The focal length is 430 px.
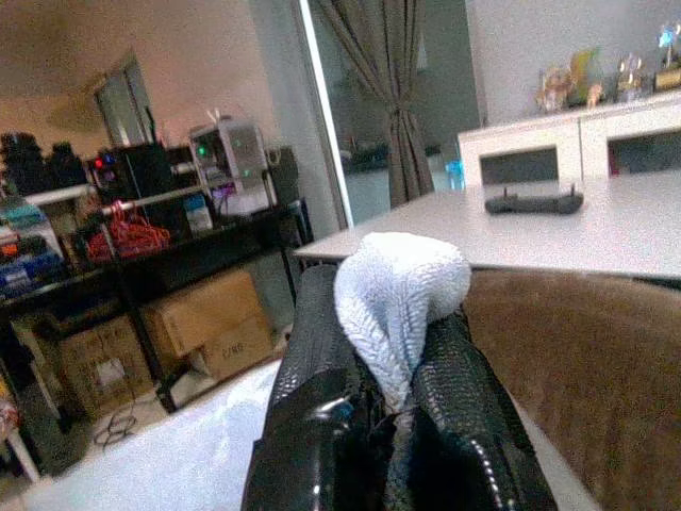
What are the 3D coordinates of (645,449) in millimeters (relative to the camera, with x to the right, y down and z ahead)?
(285, 184, 405)

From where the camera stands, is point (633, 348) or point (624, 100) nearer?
point (633, 348)

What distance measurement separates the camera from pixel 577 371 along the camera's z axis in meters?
0.476

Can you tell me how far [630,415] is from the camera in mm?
422

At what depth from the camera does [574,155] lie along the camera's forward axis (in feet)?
3.845

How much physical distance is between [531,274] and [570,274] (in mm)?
49

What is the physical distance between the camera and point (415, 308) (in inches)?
2.49

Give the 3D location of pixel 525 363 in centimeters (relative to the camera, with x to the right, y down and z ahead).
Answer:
(22.3, 13.5, 52.2)

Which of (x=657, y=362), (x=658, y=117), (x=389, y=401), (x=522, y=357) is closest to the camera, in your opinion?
(x=389, y=401)

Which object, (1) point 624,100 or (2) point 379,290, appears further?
(1) point 624,100

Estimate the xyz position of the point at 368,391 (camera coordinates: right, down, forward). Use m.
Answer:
(0.004, 0.019, 0.060)

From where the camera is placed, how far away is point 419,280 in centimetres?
6.5

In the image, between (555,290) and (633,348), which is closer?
(633,348)

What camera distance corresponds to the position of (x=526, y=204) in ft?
3.086

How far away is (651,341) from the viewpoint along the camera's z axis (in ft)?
1.437

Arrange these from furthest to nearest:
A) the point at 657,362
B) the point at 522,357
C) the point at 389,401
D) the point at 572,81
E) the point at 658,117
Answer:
the point at 572,81 → the point at 658,117 → the point at 522,357 → the point at 657,362 → the point at 389,401

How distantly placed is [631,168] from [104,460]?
1.269 metres

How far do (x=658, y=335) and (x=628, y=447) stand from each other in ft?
0.374

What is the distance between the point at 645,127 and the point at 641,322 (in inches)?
31.97

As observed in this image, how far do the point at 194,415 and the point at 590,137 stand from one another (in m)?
1.258

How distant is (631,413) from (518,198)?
0.615 m

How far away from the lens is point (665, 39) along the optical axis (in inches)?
47.83

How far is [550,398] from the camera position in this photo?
489mm
